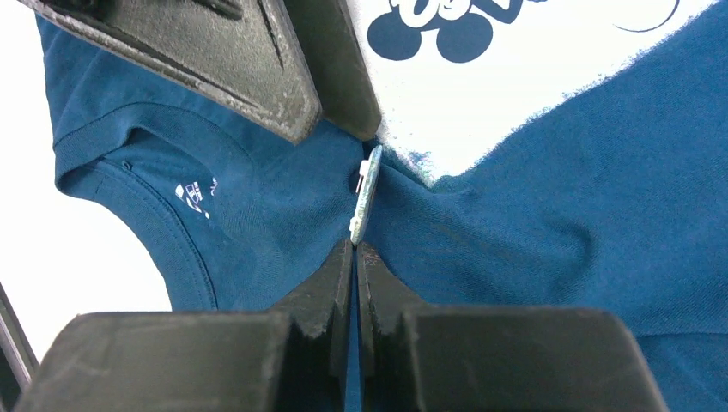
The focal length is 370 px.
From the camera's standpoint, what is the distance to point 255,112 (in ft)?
0.335

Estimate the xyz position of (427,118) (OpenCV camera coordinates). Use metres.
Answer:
(0.031, -0.040, 0.173)

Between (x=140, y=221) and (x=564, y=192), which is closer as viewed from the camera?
(x=564, y=192)

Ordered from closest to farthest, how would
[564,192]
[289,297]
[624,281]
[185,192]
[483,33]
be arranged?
[289,297], [624,281], [564,192], [483,33], [185,192]

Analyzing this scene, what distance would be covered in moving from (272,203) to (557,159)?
126 mm

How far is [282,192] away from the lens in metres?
0.174

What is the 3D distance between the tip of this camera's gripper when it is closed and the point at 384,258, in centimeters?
2.0

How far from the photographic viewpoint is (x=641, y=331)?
129 millimetres

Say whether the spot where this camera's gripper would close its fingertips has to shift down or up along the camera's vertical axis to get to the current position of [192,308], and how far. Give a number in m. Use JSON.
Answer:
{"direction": "down", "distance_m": 0.033}

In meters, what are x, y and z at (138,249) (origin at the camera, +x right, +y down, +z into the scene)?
(-0.123, 0.024, 0.205)

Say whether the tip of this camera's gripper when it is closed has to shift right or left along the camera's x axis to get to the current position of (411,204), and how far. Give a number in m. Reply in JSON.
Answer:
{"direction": "right", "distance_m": 0.025}

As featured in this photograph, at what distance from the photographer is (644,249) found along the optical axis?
0.131m

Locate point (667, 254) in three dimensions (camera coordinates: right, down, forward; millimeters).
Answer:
(107, 17, 129)

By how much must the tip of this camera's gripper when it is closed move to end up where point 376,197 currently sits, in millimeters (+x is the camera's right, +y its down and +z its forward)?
(10, -22, 19)

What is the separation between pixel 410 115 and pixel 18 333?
26.1 cm

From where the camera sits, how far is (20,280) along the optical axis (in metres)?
0.223

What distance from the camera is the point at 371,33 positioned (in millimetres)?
187

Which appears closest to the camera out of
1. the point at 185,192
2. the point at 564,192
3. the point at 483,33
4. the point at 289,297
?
the point at 289,297

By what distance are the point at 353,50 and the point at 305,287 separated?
0.108m

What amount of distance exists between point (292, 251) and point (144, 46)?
99 millimetres

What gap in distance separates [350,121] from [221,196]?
0.247 feet

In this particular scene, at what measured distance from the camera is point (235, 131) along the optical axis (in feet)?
0.636

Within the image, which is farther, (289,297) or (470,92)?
(470,92)

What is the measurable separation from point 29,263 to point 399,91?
242 millimetres

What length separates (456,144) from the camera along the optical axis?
0.552 ft

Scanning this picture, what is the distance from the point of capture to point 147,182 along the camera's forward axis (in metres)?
0.204

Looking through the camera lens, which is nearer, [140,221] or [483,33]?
[483,33]
